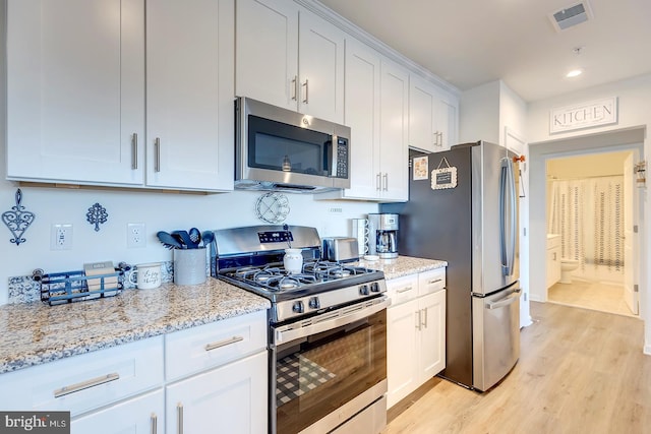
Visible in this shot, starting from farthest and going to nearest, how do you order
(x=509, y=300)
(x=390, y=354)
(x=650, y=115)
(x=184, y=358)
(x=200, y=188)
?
(x=650, y=115), (x=509, y=300), (x=390, y=354), (x=200, y=188), (x=184, y=358)

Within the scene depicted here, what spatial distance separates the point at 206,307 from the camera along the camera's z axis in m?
1.17

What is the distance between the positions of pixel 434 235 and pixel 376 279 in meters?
0.93

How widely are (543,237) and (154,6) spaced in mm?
5175

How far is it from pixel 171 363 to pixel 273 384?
43 cm

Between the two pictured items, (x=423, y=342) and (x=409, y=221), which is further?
(x=409, y=221)

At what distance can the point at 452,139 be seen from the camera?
3.18 m

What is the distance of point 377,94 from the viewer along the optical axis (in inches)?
92.0

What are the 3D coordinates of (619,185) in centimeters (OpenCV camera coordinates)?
(512, -55, 523)

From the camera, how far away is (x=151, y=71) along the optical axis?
1.28 meters

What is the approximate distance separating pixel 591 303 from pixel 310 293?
4.96m

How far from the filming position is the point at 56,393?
84 cm

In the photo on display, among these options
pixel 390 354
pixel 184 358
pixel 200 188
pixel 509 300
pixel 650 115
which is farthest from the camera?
pixel 650 115

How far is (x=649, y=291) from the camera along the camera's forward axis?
277cm

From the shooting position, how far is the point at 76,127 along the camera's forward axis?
1.13 m

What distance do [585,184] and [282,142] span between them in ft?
21.3

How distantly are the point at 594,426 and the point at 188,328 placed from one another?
96.3 inches

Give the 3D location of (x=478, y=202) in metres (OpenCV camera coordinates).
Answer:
(1.11, -0.10, 2.18)

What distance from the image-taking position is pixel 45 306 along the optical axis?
3.89 feet

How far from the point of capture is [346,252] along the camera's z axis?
217 cm

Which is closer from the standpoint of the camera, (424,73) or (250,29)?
(250,29)

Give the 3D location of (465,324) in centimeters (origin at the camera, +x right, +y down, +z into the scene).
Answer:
(105, 81, 225)

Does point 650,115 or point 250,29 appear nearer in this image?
point 250,29
